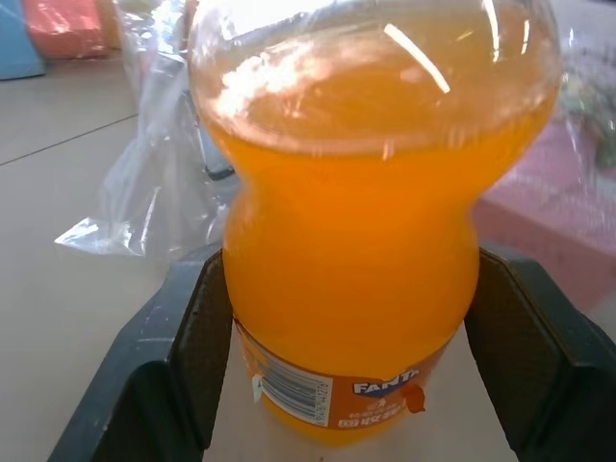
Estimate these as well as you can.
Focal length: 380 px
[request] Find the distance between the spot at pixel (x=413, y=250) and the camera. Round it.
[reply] The depth at the spot at pixel (x=413, y=250) is 6 cm.
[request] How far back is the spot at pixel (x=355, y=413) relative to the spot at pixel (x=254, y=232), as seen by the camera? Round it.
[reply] Subtracting the depth of the spot at pixel (x=254, y=232) from that of the spot at pixel (x=355, y=413) gives 2 cm.
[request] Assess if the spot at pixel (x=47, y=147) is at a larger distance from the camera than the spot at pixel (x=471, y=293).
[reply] yes
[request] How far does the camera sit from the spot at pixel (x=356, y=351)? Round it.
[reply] The distance from the camera to the spot at pixel (x=356, y=351) is 7 cm.
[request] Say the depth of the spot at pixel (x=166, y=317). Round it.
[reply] Measured from the camera, the spot at pixel (x=166, y=317) is 6 cm away.
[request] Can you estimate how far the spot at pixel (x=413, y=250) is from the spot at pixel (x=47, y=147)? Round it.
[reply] The distance from the spot at pixel (x=47, y=147) to the spot at pixel (x=413, y=250) is 24 cm.
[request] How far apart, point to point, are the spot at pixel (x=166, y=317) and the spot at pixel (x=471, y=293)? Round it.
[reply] The Euclidean distance from the spot at pixel (x=166, y=317) to the spot at pixel (x=471, y=293) measures 6 cm.
